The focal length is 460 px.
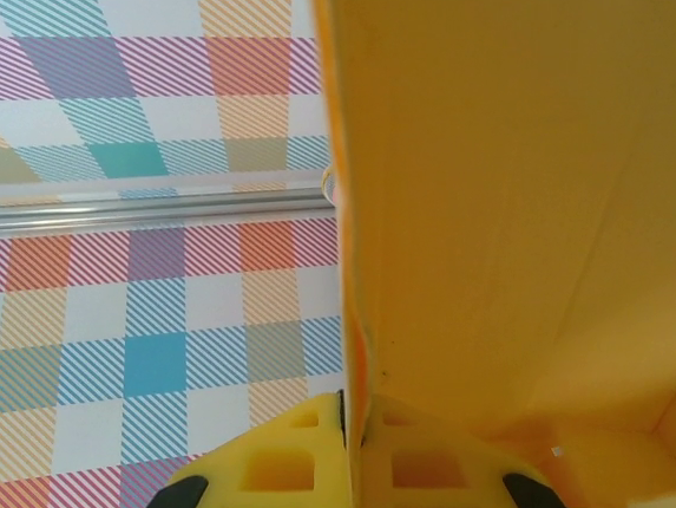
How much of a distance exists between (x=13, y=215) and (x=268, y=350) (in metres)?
0.442

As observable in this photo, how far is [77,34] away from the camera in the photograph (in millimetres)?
446

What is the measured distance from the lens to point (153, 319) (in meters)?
0.707

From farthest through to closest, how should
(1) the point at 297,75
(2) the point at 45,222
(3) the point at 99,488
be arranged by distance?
(2) the point at 45,222
(3) the point at 99,488
(1) the point at 297,75

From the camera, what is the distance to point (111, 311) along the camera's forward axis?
0.704 metres

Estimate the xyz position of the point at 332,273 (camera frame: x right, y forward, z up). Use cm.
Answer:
(-0.9, 76.8, -3.2)

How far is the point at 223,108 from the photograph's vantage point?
1.867 feet

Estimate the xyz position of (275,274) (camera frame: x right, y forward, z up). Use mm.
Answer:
(-101, 756, -33)

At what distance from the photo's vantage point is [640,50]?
100 mm

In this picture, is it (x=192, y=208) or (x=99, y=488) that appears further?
(x=192, y=208)

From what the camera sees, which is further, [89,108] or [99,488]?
[99,488]

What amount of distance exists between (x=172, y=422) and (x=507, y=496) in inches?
26.91

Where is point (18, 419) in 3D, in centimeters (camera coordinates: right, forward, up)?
(-43.4, 63.5, -22.5)

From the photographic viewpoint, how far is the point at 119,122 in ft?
1.867

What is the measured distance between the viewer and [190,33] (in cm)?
46.0

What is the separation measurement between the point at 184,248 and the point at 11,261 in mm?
257

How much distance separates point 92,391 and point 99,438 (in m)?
0.066

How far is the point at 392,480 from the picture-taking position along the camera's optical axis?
2.45 inches

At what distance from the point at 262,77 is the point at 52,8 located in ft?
0.672

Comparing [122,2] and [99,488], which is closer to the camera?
[122,2]

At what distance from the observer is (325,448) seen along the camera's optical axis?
0.069 metres

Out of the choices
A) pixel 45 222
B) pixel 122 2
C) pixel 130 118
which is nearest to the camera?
pixel 122 2

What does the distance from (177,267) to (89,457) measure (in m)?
0.288
